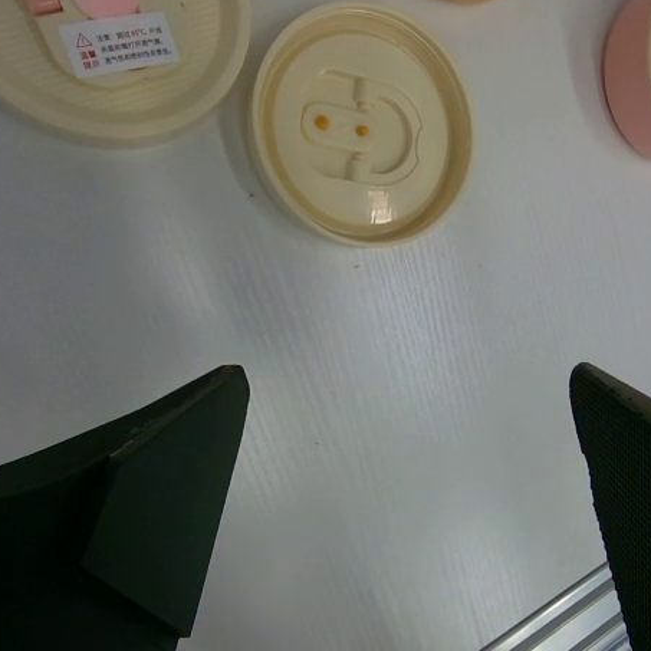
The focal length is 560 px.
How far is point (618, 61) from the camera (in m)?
0.34
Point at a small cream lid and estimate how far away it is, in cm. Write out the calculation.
Location: (361, 137)
Opposite edges: (271, 49), (452, 200)
Apparent size = sqrt((452 - 271)^2 + (200 - 49)^2) = 236 px
Real size: about 11.4 cm
Depth = focal length * real size / apparent size = 560 * 11.4 / 236 = 27.1 cm
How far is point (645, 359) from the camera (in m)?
0.39
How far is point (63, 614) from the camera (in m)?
0.07
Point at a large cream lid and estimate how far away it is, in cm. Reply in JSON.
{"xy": [5, 15], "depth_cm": 20.5}
